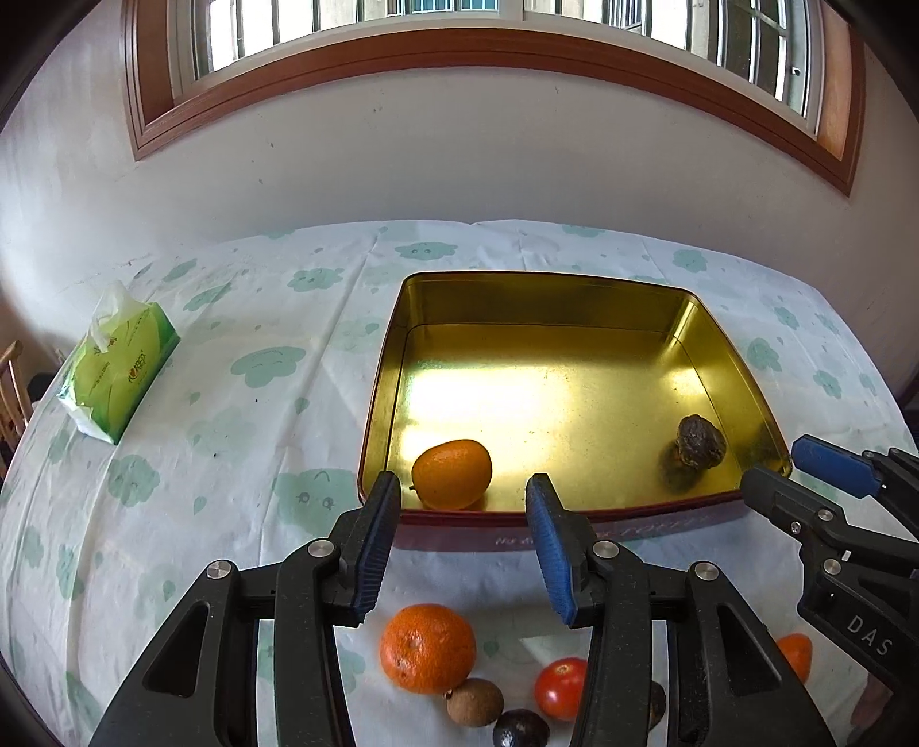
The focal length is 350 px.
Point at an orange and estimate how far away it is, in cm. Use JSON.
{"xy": [452, 474], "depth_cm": 16.2}
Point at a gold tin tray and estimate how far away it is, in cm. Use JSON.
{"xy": [545, 391], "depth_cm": 23.5}
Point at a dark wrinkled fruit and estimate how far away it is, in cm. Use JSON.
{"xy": [697, 446], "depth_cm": 17.5}
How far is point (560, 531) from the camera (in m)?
0.08
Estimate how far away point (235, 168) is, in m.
0.45
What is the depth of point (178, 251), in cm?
56.8
